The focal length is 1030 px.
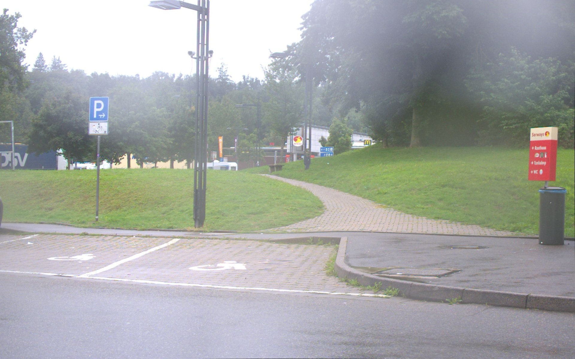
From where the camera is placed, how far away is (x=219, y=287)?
44.1 ft

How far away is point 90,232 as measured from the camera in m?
22.3

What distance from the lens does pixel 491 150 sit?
1609 inches

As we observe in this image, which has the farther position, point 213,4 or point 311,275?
point 213,4

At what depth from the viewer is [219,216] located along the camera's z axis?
24.9 m

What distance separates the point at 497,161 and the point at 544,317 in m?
25.1

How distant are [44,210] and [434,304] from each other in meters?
19.3

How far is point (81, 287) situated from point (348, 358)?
5.91 metres

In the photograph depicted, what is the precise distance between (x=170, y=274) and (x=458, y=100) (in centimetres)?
3186

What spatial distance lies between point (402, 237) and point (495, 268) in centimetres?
511

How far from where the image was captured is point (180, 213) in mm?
26068

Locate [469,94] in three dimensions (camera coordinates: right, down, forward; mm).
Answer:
(8784, -3845, 49135)

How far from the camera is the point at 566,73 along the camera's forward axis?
41496mm

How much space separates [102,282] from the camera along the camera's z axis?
45.7 feet

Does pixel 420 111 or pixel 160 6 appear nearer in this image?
pixel 160 6

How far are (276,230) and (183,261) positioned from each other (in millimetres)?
5731

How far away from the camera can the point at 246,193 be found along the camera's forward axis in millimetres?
27162

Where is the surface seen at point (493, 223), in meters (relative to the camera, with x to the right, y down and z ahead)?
(4.39, 0.99, 21.65)

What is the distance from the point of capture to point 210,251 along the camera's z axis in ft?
60.0

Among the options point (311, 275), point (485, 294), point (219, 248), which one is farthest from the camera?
point (219, 248)

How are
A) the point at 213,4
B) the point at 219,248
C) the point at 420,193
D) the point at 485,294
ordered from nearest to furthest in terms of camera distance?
the point at 485,294, the point at 219,248, the point at 213,4, the point at 420,193

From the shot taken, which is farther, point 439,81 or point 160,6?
point 439,81

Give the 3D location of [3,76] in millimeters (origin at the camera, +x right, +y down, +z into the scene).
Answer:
(-14415, -5048, 52423)
